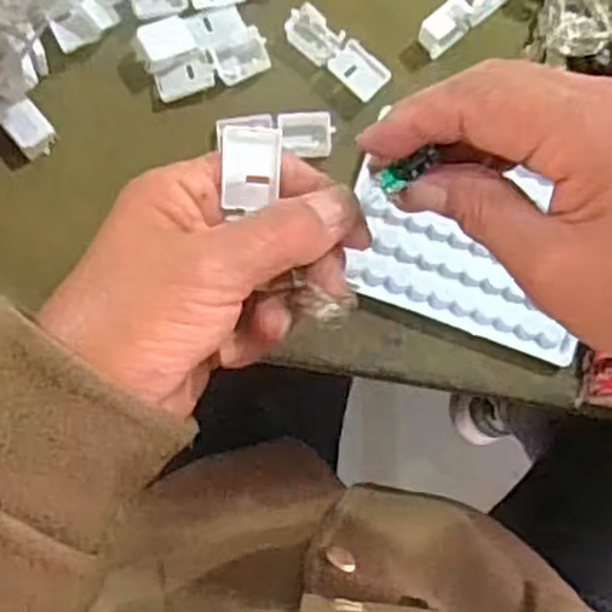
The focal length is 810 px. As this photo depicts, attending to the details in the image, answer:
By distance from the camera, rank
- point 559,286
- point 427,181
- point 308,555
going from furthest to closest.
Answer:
point 308,555 > point 427,181 > point 559,286

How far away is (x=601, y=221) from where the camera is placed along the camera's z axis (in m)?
0.23

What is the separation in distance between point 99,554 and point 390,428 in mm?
824

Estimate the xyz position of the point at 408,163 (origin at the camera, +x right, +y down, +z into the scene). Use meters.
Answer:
(0.034, -0.046, 0.271)

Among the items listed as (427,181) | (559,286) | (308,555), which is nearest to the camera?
(559,286)

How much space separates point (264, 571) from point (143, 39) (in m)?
0.26

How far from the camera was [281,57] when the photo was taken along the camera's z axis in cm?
41.5

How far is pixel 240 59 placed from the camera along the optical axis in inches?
16.29

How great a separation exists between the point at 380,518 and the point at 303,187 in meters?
0.21

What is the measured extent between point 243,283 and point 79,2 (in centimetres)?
21.1

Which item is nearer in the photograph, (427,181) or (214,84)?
(427,181)

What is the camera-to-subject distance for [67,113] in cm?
40.4

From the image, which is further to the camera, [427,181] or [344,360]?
[344,360]

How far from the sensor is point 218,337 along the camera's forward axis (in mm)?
257

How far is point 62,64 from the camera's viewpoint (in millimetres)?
405

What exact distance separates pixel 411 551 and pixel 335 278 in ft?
0.63

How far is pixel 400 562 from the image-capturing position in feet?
1.29

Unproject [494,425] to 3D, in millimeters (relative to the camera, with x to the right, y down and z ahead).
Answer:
(243, 156, 1017)

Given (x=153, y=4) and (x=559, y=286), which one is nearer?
(x=559, y=286)

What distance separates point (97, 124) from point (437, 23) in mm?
172

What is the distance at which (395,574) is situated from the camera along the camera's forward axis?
384mm

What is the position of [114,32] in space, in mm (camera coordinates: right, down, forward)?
(-91, -130, 411)

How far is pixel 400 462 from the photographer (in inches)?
41.67
